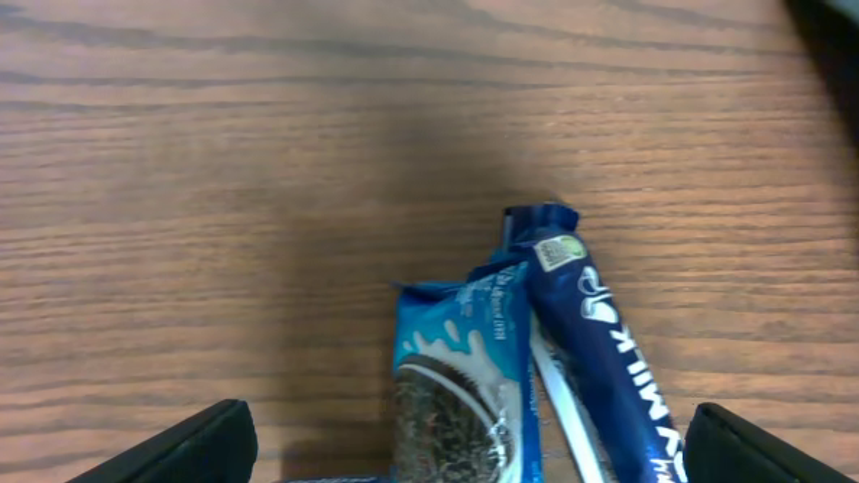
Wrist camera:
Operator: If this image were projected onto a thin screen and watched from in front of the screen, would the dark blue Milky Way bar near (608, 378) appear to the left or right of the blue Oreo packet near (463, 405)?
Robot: right
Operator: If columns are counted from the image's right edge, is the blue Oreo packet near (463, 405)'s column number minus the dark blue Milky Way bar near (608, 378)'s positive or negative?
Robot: positive
